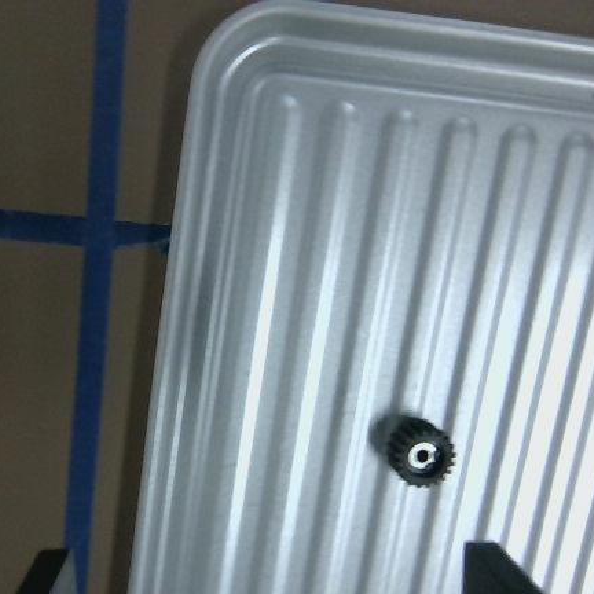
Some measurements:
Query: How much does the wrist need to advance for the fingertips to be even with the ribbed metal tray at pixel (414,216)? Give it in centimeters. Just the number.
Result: 7
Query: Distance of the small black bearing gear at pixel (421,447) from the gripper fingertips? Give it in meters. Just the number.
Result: 0.09
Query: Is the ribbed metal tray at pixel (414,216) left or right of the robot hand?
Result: right
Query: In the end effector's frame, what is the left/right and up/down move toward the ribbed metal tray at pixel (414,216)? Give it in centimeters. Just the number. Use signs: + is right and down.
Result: 5, -9
